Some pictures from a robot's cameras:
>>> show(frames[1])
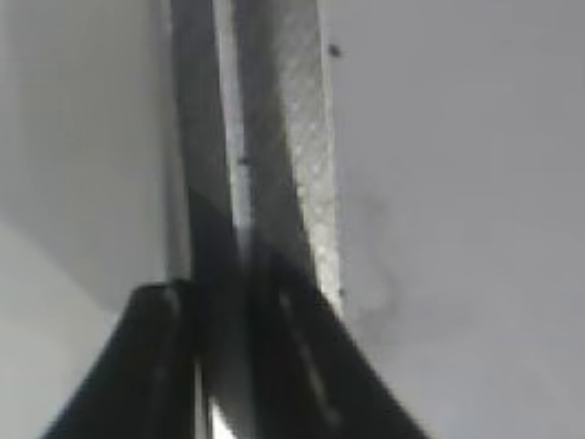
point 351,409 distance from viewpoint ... 0.093m
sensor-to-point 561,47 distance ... 0.140m
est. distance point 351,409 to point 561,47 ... 0.067m
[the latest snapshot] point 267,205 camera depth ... 0.132m
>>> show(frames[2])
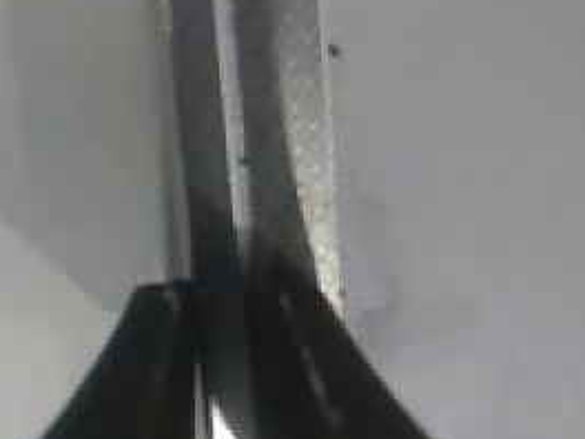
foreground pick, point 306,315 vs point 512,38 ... Point 306,315
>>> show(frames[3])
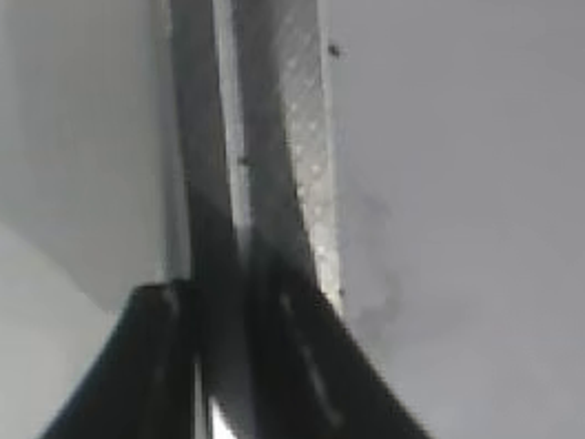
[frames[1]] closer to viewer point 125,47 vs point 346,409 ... Point 346,409
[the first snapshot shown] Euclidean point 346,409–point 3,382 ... 0.072m
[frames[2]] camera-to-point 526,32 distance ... 0.137m
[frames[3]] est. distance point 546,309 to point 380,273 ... 0.025m
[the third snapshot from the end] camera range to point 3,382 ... 0.150m
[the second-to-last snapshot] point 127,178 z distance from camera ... 0.137m
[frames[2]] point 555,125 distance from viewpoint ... 0.143m
